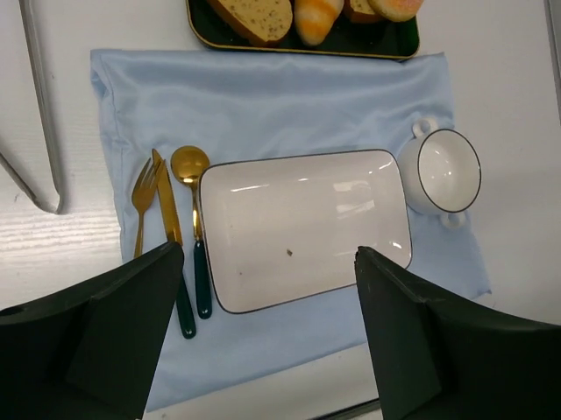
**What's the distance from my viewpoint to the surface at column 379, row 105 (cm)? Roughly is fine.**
45 centimetres

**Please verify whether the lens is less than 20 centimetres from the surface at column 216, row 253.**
Nope

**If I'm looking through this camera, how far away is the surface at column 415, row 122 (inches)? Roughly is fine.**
18 inches

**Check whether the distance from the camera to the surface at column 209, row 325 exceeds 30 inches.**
Nope

